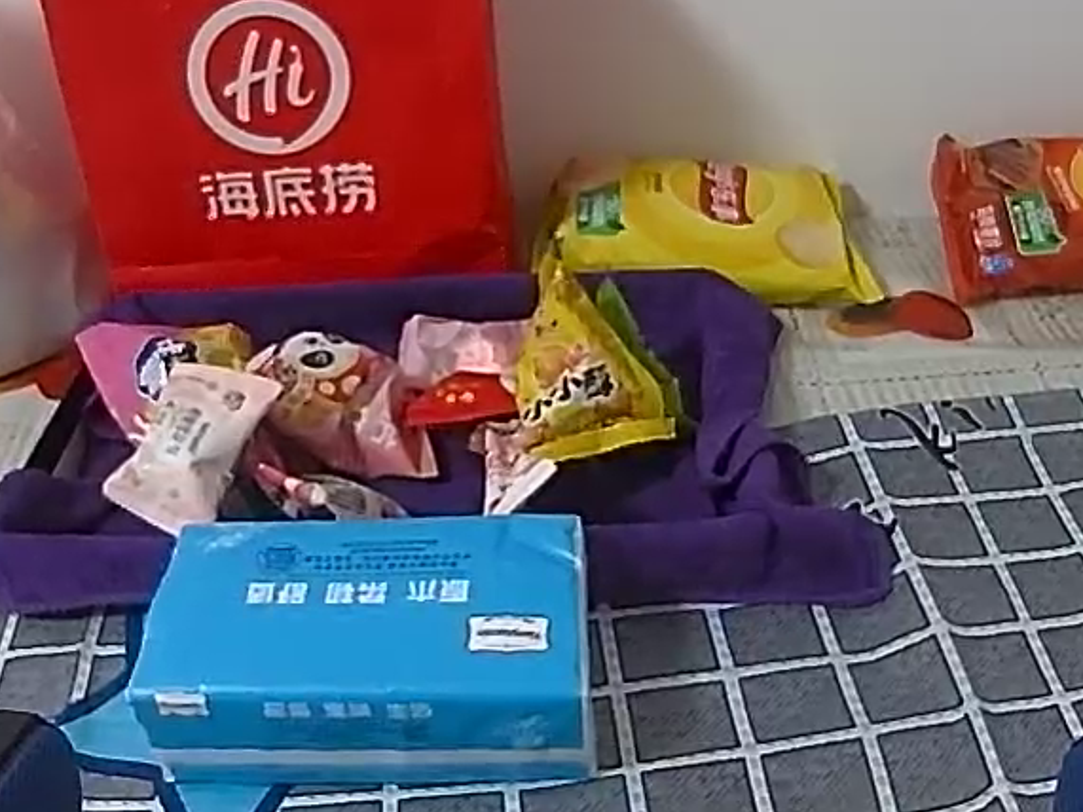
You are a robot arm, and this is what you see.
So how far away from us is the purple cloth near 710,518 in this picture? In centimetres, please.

about 48.7 centimetres

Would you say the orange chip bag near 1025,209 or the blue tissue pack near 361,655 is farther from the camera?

the orange chip bag

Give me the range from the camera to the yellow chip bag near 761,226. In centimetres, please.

about 63.8 centimetres

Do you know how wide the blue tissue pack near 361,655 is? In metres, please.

about 0.093 metres

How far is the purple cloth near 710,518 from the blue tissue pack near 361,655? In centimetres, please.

about 17.5 centimetres

